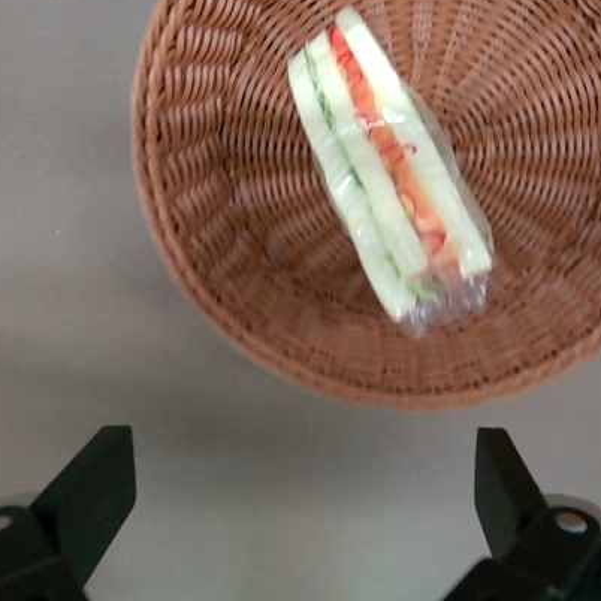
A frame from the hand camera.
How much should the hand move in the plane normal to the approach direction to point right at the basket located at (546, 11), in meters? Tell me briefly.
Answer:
Move the gripper 0.113 metres right and 0.151 metres up.
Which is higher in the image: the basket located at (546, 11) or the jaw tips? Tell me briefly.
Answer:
The basket located at (546, 11) is higher in the image.
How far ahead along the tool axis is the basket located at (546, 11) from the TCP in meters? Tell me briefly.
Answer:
About 0.160 metres along the axis.
